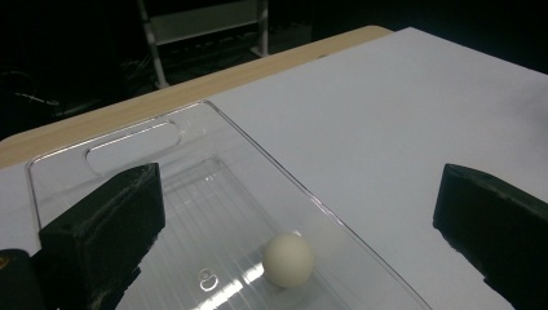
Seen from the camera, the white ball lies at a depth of 20.6 centimeters.
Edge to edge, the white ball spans 3.8 centimeters.
